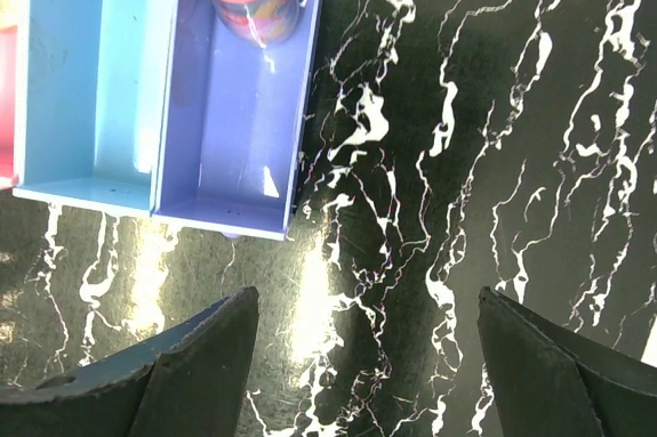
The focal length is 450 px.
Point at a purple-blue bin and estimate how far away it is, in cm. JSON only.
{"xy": [237, 98], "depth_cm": 30.6}
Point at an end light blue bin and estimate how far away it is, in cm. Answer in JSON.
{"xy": [99, 31], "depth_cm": 29.2}
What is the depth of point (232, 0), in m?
0.205
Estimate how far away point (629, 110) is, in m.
0.323
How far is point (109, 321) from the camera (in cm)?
34.0
